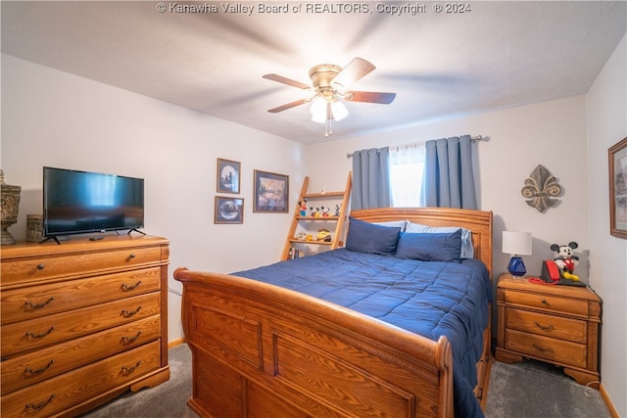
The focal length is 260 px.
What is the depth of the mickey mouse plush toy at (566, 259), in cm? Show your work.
Endpoints: (572, 241), (572, 281)
Real size ≈ 35.4 cm
Size in the image = 281 - 241 = 40 px
Depth = focal length * real size / size in the image = 260 * 35.4 / 40 = 230.1 cm
